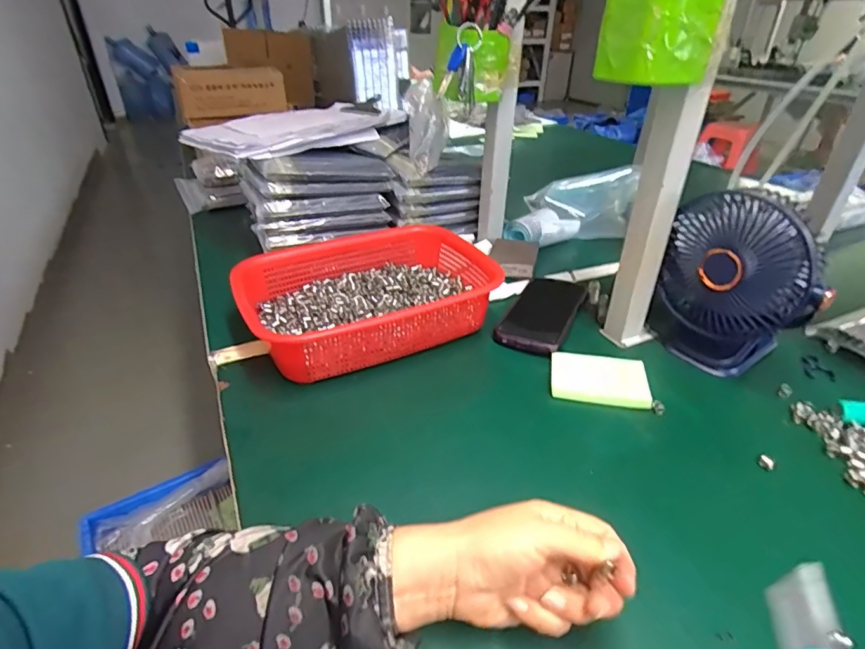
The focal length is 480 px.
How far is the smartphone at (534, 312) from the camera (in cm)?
60.3
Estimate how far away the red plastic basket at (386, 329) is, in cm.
58.2
